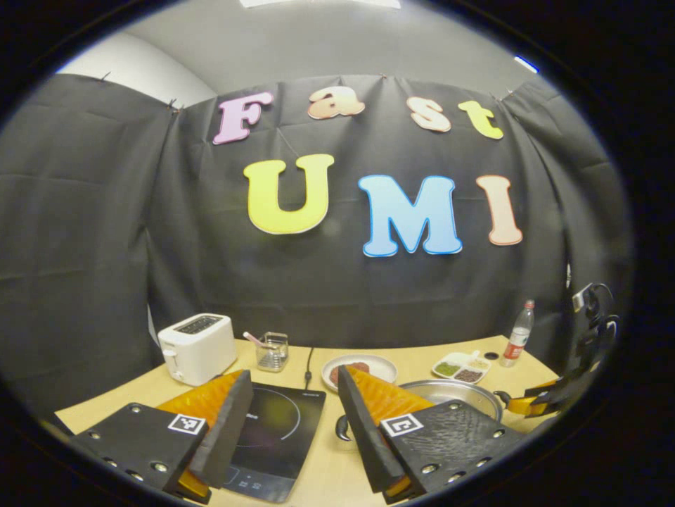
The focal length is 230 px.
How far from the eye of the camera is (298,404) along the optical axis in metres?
0.364

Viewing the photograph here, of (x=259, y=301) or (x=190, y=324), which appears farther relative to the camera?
(x=259, y=301)

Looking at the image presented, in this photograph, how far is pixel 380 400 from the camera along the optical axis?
0.099 meters

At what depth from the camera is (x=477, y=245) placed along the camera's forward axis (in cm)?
75.7

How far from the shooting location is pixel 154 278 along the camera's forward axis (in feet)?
2.514

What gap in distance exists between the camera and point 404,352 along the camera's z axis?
2.268 ft

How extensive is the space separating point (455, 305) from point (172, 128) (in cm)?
166.0

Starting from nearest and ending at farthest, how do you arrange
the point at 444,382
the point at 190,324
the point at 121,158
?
1. the point at 444,382
2. the point at 190,324
3. the point at 121,158

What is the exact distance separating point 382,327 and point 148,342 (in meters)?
1.018

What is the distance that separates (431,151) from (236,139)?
816mm

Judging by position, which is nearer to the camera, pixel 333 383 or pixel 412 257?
pixel 333 383

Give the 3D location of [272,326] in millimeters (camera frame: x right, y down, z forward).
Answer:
(-246, 325, 808)

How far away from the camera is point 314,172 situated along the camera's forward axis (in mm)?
769

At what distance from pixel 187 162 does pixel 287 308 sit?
887 millimetres

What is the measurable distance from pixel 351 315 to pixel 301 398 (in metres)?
0.433

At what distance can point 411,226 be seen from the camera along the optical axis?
0.767 metres

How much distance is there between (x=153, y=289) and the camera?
2.510 feet

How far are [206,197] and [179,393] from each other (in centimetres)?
82.7

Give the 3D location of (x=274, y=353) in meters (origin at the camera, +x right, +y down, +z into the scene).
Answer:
(-0.175, 0.336, 0.585)

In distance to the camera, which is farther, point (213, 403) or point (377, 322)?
point (377, 322)

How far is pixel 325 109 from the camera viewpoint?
771mm

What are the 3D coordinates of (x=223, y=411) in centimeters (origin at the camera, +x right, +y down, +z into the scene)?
(-5.3, 9.3, 7.6)

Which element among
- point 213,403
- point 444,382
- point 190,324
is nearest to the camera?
point 213,403
